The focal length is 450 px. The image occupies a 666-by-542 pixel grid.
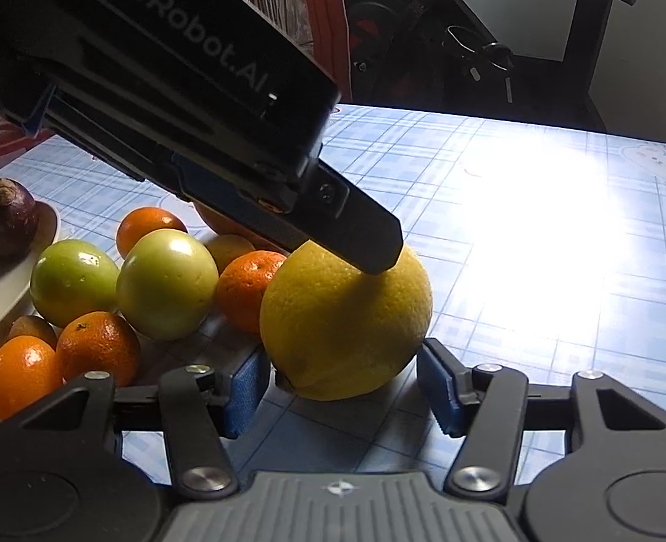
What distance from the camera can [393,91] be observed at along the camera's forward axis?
1126 mm

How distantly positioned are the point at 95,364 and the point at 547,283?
0.650 ft

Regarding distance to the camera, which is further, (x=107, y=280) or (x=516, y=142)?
(x=516, y=142)

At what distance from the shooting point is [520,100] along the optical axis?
0.818 metres

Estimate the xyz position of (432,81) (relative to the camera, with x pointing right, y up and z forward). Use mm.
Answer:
(238, 449, 1029)

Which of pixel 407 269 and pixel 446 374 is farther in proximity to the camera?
pixel 407 269

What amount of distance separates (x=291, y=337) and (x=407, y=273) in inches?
1.40

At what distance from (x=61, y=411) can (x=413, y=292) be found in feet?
0.300

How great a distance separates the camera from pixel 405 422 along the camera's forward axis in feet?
0.516

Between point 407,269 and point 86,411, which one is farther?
point 407,269

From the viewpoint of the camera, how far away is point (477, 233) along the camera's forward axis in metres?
0.239

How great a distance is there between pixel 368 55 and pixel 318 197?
1131mm

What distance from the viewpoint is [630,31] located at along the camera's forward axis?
78.4 cm

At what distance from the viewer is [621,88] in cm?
88.2

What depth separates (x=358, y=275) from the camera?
121 mm

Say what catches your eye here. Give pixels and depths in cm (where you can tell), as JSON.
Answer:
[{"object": "mangosteen", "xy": [2, 221], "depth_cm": 24.0}, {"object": "exercise bike", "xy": [468, 29]}]

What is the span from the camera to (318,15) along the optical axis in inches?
38.91

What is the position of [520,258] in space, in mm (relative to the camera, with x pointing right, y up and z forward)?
(93, 5, 218)
